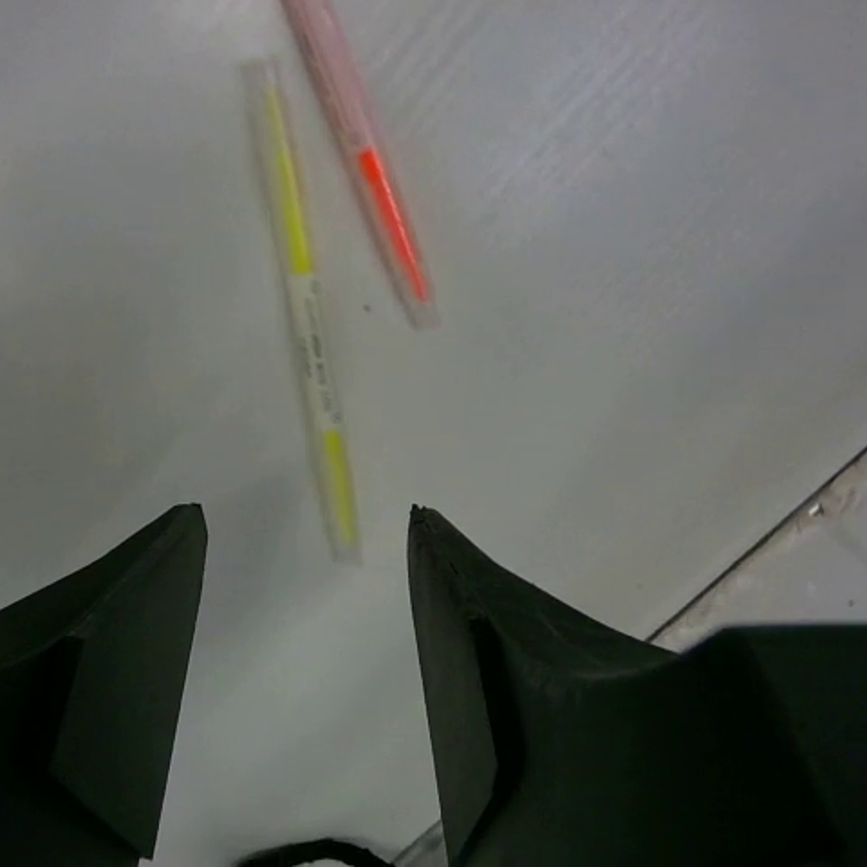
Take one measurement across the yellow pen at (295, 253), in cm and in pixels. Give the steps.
Physical size ≈ 15.2 cm
Opposite edges: (261, 60), (349, 558)
Size in pixels = sqrt((349 - 261)^2 + (558 - 60)^2) = 506 px
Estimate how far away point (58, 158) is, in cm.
17.3
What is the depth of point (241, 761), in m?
0.276
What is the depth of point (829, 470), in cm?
26.4
